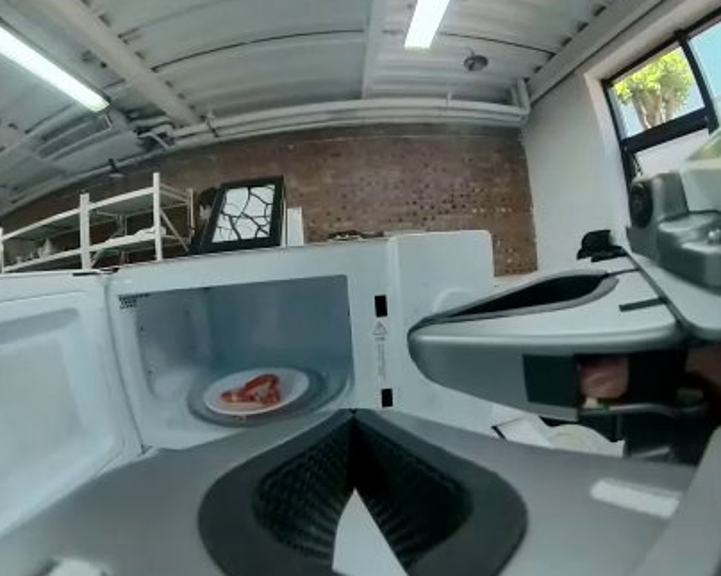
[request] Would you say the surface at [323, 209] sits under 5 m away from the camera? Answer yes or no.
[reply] yes
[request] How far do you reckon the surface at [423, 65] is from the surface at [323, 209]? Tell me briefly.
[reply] roughly 1.7 m
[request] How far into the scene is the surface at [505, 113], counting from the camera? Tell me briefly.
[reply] Around 2.2 m.
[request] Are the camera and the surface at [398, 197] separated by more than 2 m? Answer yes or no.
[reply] yes
